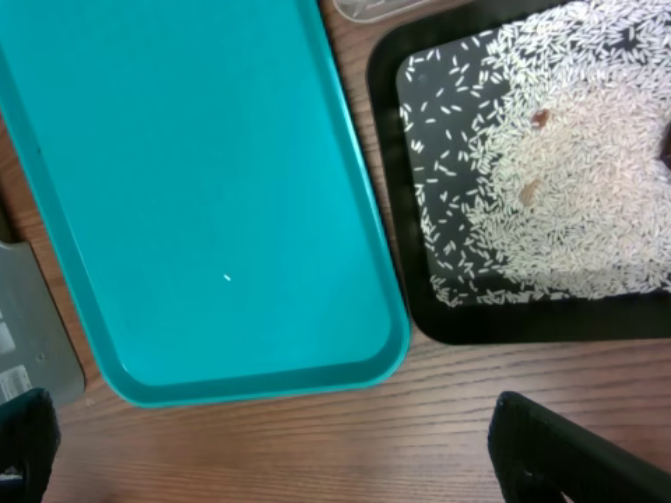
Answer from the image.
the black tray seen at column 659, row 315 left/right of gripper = right
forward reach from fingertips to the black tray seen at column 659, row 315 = 0.145 m
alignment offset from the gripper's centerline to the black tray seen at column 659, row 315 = 0.218 m right, 0.068 m down
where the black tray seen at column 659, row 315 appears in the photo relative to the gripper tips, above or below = above
